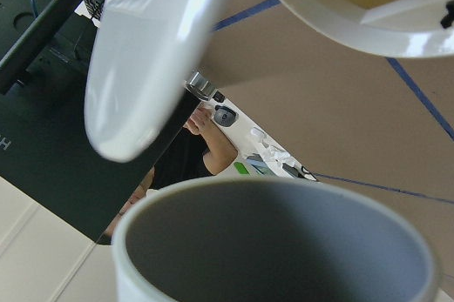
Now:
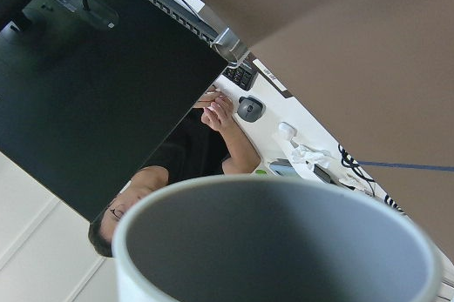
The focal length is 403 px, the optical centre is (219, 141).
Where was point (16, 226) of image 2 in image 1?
[12, 215]
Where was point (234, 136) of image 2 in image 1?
[212, 135]
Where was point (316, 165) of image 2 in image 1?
[284, 164]
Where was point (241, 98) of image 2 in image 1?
[217, 107]
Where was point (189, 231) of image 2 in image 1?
moved
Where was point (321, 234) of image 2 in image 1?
moved
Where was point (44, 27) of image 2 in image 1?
[43, 78]
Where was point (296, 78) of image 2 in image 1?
[257, 114]
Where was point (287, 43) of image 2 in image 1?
[247, 92]
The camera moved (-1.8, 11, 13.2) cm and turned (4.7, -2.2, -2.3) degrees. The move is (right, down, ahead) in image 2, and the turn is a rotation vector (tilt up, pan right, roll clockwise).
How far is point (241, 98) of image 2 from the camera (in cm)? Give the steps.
Match in image 1: (217, 107)
Lens distortion: small
Corrected for the turn = (217, 107) rotated by (-4.7, 2.2, 2.3) degrees = (233, 140)
Parallax in y = 140 - 98 = 42 px
Pixels from centre = 140 - 141 = -1 px
Depth = (focal length · move down - pixels from centre · move ahead) / parallax = (403 · 11 - (-1) · 13.2) / 42 = (4433 - (-13.2)) / 42 = 4446.2 / 42 = 105.9 cm
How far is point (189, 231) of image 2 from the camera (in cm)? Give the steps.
Match in image 1: it moved, so can't triangulate
Depth by eye ≈ 14.0 cm
